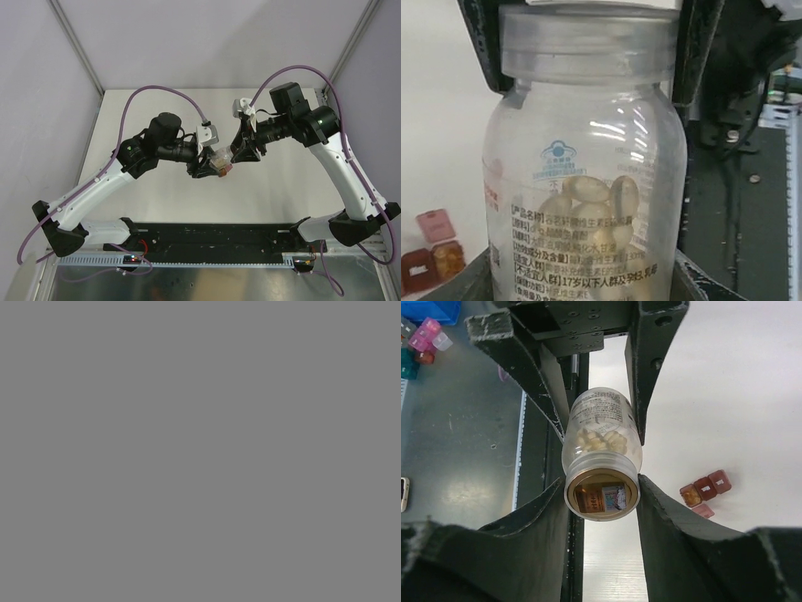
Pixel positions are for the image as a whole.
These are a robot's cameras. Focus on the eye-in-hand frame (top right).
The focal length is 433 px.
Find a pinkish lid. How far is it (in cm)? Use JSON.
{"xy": [433, 223], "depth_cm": 40.1}
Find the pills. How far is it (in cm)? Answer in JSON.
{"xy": [594, 211], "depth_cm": 9.2}
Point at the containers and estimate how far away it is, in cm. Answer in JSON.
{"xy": [417, 267], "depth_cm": 40.9}
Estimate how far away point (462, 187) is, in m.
0.457
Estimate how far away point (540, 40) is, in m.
0.082
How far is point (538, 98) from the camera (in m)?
0.088
